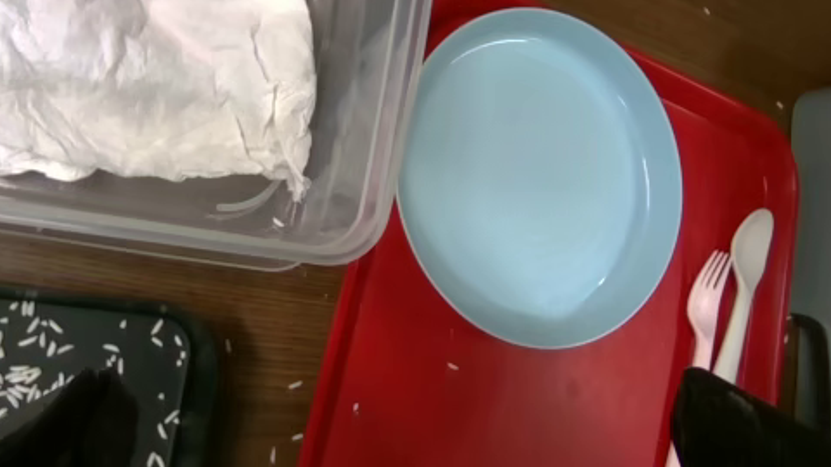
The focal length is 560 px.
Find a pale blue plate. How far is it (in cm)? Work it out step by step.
Location: (539, 177)
Edges: (512, 341), (574, 20)
Size in pixels = √((574 - 512)² + (341 - 20)²) = 327 px
Real size ≈ 18.3 cm
Distance = focal length · real size / size in pixels = 560 · 18.3 / 327 = 31.3 cm
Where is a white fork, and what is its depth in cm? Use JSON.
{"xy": [705, 294], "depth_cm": 35.3}
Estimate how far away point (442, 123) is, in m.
0.302
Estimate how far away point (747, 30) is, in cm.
40.4
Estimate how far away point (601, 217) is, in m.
0.334
